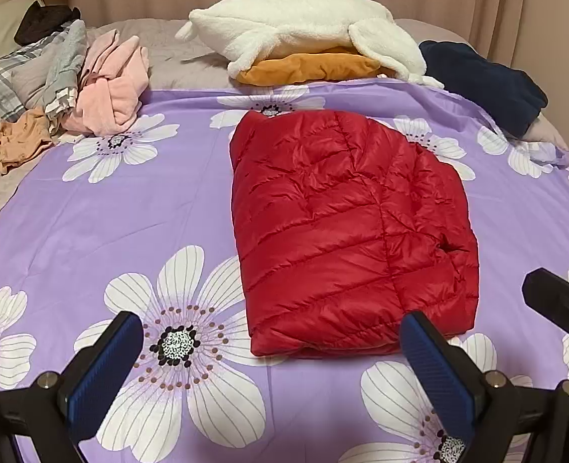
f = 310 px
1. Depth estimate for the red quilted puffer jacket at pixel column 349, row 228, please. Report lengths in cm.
23 centimeters
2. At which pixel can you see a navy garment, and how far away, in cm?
column 490, row 87, 50 centimeters
